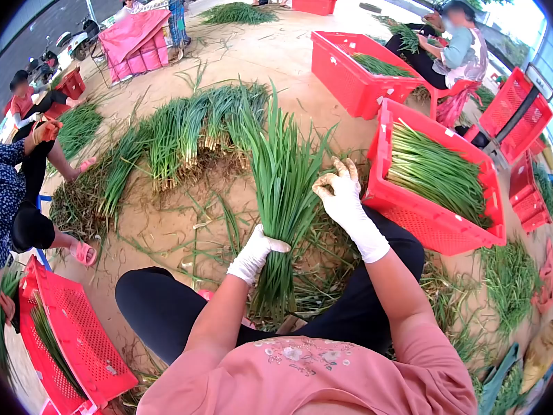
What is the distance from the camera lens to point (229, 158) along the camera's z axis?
0.868 metres

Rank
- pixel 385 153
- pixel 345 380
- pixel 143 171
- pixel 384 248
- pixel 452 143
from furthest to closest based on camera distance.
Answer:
1. pixel 143 171
2. pixel 452 143
3. pixel 385 153
4. pixel 384 248
5. pixel 345 380

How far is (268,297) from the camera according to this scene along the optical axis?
0.483 meters

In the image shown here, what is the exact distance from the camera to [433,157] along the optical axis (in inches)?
23.22

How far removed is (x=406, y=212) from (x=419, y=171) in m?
0.142

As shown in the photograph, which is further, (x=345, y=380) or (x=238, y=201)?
(x=238, y=201)

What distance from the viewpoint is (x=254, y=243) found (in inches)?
17.18

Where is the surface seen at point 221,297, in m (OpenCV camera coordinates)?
(-0.106, 0.172, 0.370)

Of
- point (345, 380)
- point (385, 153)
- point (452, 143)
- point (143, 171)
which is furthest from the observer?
point (143, 171)

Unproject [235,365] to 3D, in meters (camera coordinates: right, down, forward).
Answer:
(-0.053, 0.202, 0.212)

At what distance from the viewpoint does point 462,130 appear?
996 millimetres

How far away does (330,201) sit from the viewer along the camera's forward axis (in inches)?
14.64

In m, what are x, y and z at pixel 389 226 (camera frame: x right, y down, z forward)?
(0.273, 0.047, 0.463)

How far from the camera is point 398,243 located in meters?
0.415

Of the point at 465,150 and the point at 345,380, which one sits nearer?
the point at 345,380

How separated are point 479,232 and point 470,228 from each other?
0.061 metres

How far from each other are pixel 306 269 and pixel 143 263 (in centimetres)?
62.4

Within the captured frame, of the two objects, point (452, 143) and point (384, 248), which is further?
point (452, 143)

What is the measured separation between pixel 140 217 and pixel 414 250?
97.1cm

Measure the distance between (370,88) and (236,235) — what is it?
34.34 inches

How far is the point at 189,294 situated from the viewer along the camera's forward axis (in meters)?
0.440

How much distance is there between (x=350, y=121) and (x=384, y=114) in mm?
441

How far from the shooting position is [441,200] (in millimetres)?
553
